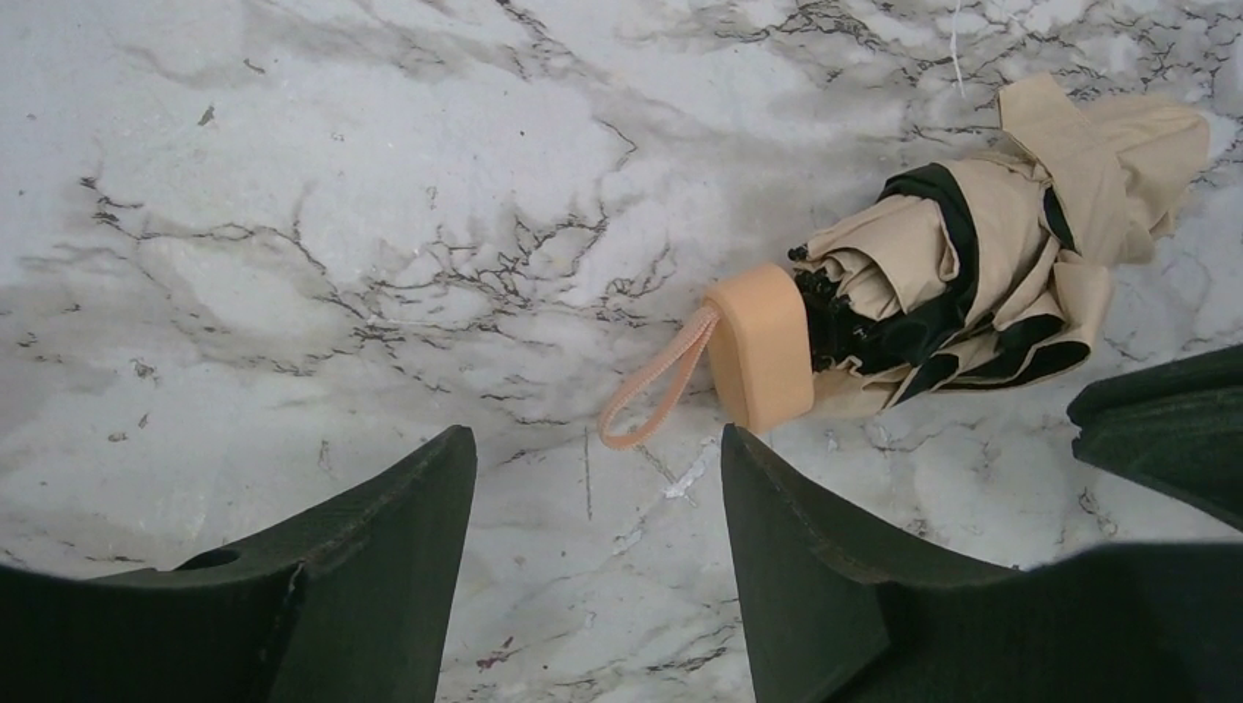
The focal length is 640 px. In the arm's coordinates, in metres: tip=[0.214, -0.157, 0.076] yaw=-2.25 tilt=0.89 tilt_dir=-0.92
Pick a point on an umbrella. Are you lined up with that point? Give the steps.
Umbrella: pixel (943, 296)
Going straight down, the gripper lands at: (548, 411)
Error right in the picture: about 0.106 m
Error up in the picture: about 0.036 m
Picture right, in the arm's axes = (cos(yaw), sin(yaw)) = (cos(-2.25), sin(-2.25)) = (-0.628, -0.778)
Picture up, in the arm's axes = (-sin(yaw), cos(yaw)) = (0.778, -0.628)
Move = error right * picture right + error up * picture up = 0.106 * (-0.628, -0.778) + 0.036 * (0.778, -0.628) = (-0.039, -0.105) m
Target = tip + move = (0.214, -0.157) + (-0.039, -0.105) = (0.175, -0.262) m
Length of the move = sqrt((-0.039)^2 + (-0.105)^2) = 0.112 m
Lined up (within 0.02 m)? 0.112 >= 0.02, so no
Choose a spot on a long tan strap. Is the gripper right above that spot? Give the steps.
Long tan strap: pixel (688, 344)
Going straight down, the gripper lands at: (548, 411)
Error right in the picture: about 0.040 m
Error up in the picture: about 0.022 m
Picture right, in the arm's axes = (cos(yaw), sin(yaw)) = (cos(-2.25), sin(-2.25)) = (-0.628, -0.778)
Picture up, in the arm's axes = (-sin(yaw), cos(yaw)) = (0.778, -0.628)
Move = error right * picture right + error up * picture up = 0.040 * (-0.628, -0.778) + 0.022 * (0.778, -0.628) = (-0.008, -0.045) m
Target = tip + move = (0.214, -0.157) + (-0.008, -0.045) = (0.206, -0.202) m
Length of the move = sqrt((-0.008)^2 + (-0.045)^2) = 0.046 m
Lined up (within 0.02 m)? 0.046 >= 0.02, so no
